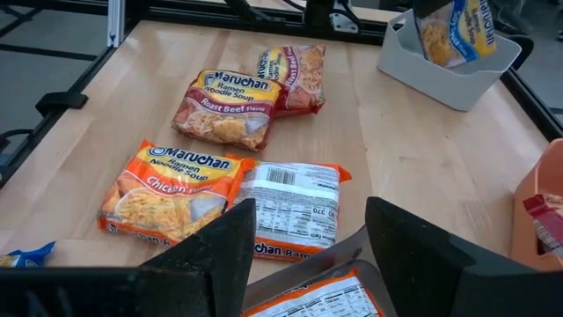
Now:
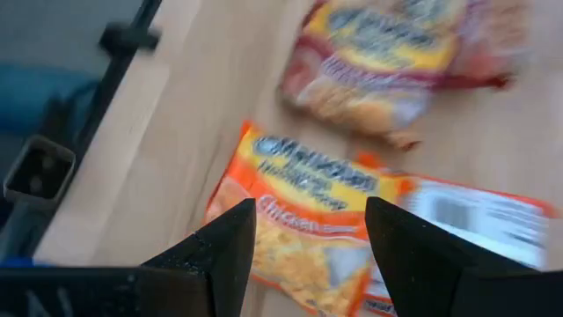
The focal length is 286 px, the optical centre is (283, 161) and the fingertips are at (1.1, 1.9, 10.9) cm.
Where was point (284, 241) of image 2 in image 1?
[163, 202]
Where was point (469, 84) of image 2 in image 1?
[298, 112]
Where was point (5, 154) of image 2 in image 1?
out of view
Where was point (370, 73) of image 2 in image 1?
[229, 105]
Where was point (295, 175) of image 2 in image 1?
[174, 165]
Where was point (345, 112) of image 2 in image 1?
[214, 128]
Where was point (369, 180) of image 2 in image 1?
[224, 164]
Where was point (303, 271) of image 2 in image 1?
[174, 217]
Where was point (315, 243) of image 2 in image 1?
[183, 198]
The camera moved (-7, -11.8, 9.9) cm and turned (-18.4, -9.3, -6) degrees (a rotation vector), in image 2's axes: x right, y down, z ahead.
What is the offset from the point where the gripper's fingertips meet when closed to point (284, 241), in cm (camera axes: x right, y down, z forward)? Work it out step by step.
Match in image 1: (163, 202)
Lens distortion: small
With the camera's turn undone = (163, 202) rotated by (18.4, 9.3, 6) degrees = (215, 100)
Shift in y = 100 - 241 = -141 px
Pixels from centre = 100 - 161 = -61 px
Depth = (focal length * move down - pixels from centre * move ahead) / shift = (286 * (-11.8) - (-61) * 9.9) / (-141) = (-3374.8 - (-603.9)) / (-141) = -2770.9 / (-141) = 19.7 cm
Right of the camera = (x - centre x) * depth / focal length = (284 - 283) * 19.7 / 286 = 0.1 cm
Down from the camera = (y - centre y) * depth / focal length = (241 - 161) * 19.7 / 286 = 5.5 cm
From the fingertips = (right, down, depth) - fingertips = (0.1, 5.5, 19.7) - (1.1, 1.9, 10.9) = (-1.0, 3.6, 8.8) cm
Would the fingertips close on that exact spot? no
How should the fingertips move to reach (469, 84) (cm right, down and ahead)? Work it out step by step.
Match in image 1: (298, 112)
Lens distortion: small
With the camera's turn undone = (298, 112) rotated by (18.4, 9.3, 6) degrees = (362, 10)
Shift in x = 362 - 469 = -107 px
Pixels from centre = 362 - 283 = 79 px
Depth = (focal length * move right - pixels from centre * move ahead) / shift = (286 * (-7) - 79 * 9.9) / (-107) = (-2002 - 782.1) / (-107) = -2784.1 / (-107) = 26.0 cm
Right of the camera ~ 17.1 cm
Down from the camera ~ -7.1 cm
From the fingertips = (right, down, depth) - fingertips = (17.1, -7.1, 26.0) - (1.1, 1.9, 10.9) = (16.0, -9.0, 15.1) cm
Would the fingertips close on that exact spot? no
